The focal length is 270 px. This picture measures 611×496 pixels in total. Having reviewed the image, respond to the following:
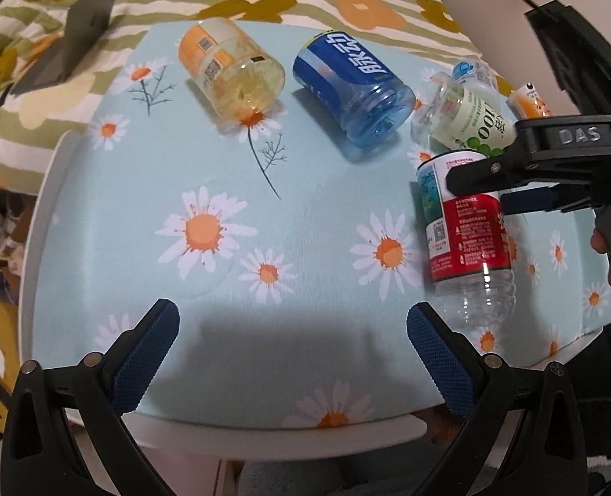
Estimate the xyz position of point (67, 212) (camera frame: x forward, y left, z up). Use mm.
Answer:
(139, 172, 22)

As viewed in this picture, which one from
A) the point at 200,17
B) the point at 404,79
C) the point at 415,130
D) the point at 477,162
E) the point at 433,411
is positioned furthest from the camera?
the point at 200,17

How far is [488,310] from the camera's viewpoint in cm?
15.2

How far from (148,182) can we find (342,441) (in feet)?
0.727

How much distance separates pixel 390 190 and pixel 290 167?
8.2 centimetres

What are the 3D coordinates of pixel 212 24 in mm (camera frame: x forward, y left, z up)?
(149, 72, 174)

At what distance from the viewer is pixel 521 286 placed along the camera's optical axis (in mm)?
220

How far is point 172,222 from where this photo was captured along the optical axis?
17.0 centimetres

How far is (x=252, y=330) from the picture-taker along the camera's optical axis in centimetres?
16.5

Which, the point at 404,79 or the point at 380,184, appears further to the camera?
the point at 404,79

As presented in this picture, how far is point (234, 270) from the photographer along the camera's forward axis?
0.172m

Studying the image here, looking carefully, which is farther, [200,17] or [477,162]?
[200,17]

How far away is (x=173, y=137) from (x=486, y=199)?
238 millimetres

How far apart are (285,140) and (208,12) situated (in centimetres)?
63.5

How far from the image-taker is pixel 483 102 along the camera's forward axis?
0.182 m

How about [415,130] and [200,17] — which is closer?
[415,130]

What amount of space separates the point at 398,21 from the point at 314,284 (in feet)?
2.896

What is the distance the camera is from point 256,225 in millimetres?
182

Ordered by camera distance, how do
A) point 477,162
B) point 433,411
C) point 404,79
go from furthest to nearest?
1. point 404,79
2. point 433,411
3. point 477,162

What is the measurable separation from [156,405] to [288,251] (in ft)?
0.468

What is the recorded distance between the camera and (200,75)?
0.157 m

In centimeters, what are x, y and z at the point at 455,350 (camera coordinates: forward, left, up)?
(7.7, -5.1, -3.6)

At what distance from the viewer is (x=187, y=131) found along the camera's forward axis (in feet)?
0.613
